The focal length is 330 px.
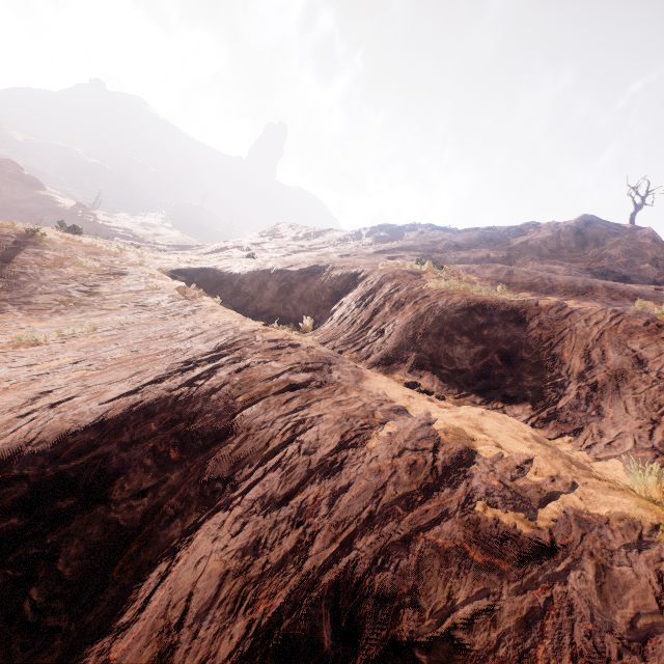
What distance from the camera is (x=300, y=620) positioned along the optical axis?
2.14 meters

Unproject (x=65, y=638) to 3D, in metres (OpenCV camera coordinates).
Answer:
(-2.05, 2.37, 2.56)

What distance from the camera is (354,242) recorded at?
4084cm

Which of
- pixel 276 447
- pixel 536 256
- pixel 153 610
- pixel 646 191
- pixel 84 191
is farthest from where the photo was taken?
pixel 84 191

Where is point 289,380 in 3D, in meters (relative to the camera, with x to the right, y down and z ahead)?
(-0.55, 0.63, 4.35)

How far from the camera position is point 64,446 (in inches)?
152

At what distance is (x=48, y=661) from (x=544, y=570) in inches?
141

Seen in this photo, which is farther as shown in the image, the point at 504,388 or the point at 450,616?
the point at 504,388

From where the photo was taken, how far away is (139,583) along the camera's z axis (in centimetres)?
276

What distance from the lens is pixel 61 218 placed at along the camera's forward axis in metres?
53.9

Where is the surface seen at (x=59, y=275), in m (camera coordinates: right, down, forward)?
(-9.86, -2.05, 12.02)

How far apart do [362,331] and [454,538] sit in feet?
24.2

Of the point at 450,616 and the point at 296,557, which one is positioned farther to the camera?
the point at 296,557

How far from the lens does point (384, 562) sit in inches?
88.4

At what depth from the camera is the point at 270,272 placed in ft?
50.2

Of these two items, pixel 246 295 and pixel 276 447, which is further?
pixel 246 295

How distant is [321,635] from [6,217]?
235 ft

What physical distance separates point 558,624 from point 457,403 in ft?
15.3

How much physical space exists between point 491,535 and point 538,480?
73 cm

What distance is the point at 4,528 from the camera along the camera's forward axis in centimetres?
323

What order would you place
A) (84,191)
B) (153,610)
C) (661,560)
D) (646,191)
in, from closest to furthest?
1. (661,560)
2. (153,610)
3. (646,191)
4. (84,191)

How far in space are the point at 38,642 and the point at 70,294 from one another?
11.5 m

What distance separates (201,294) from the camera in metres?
12.2
